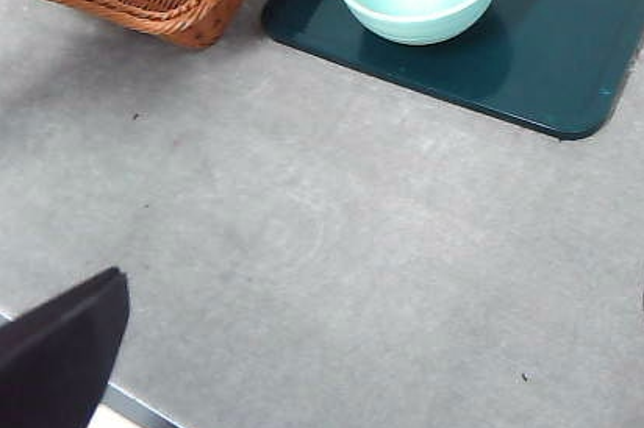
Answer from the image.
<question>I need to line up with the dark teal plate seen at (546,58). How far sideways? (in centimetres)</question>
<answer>It comes to 10.9 centimetres to the right.</answer>
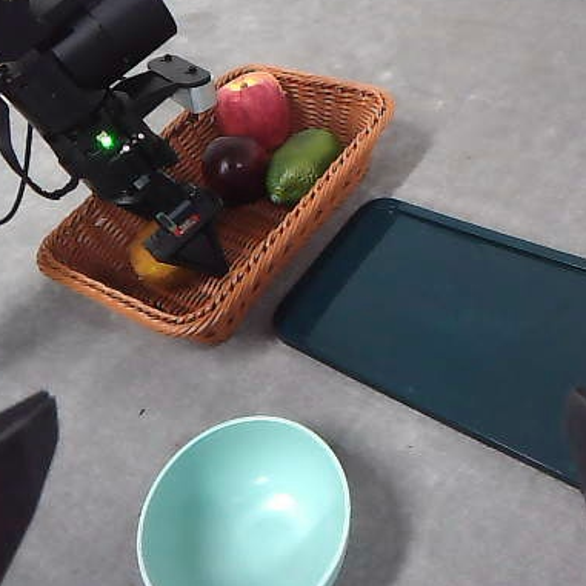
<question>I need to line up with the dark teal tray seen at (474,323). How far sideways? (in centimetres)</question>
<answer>It comes to 11.6 centimetres to the right.</answer>
